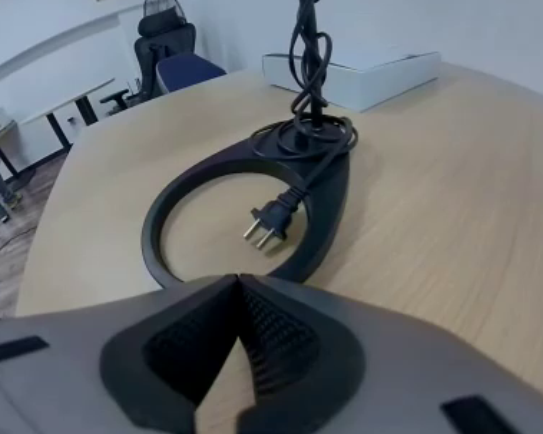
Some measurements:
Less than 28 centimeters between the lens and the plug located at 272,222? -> yes
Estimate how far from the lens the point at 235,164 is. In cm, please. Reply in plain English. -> The distance between the lens and the point at 235,164 is 19.3 centimeters.
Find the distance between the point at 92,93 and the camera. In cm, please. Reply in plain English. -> Seen from the camera, the point at 92,93 lies at a depth of 175.4 centimeters.
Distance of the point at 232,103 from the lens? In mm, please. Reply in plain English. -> In this image, the depth of the point at 232,103 is roughly 355 millimeters.
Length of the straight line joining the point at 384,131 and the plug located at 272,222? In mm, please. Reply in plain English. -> Measured point to point, the point at 384,131 and the plug located at 272,222 are 196 millimeters apart.
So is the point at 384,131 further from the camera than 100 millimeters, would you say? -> yes
